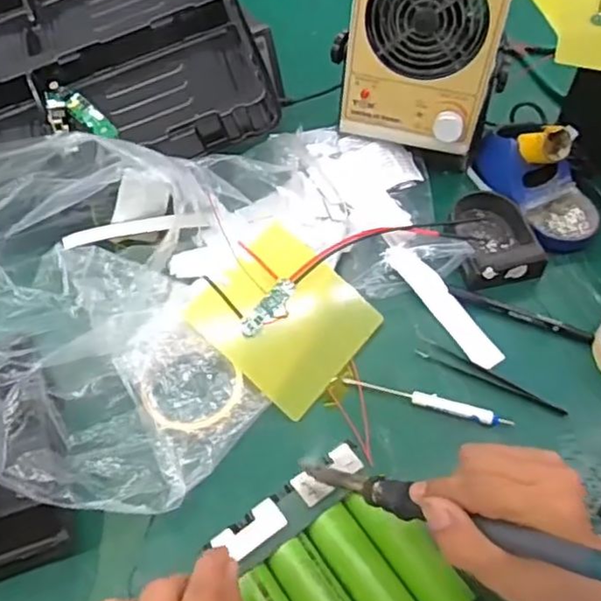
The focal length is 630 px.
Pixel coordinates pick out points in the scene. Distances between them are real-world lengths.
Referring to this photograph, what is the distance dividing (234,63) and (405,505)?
47.8cm

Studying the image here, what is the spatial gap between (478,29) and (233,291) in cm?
32.5

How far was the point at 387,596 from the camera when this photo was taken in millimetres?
428

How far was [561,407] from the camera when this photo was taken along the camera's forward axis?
554 millimetres

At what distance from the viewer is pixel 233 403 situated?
54.2cm

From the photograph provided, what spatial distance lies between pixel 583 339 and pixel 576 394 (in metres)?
0.059

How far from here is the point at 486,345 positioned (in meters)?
0.590

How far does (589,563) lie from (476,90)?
1.422 ft

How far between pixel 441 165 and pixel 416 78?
121mm

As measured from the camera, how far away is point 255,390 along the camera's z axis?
0.556m

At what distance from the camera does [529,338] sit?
1.924 feet

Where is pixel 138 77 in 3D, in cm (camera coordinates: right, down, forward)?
(-18.0, -24.8, 67.6)

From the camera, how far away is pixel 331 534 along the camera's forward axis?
1.474ft

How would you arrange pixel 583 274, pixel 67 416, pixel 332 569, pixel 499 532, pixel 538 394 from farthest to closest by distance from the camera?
pixel 583 274 → pixel 538 394 → pixel 67 416 → pixel 332 569 → pixel 499 532

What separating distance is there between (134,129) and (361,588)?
473 millimetres

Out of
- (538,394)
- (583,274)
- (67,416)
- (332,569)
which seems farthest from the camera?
(583,274)

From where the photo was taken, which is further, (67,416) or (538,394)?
(538,394)

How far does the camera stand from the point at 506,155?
2.085 ft

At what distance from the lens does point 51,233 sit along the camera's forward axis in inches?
24.11

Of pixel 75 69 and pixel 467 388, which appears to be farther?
pixel 75 69

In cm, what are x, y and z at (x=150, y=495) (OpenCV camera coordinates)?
(-11.4, 14.7, 48.1)

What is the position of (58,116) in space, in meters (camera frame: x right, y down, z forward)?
(-0.256, -0.194, 0.641)

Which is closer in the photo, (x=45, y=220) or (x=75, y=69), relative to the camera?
(x=45, y=220)
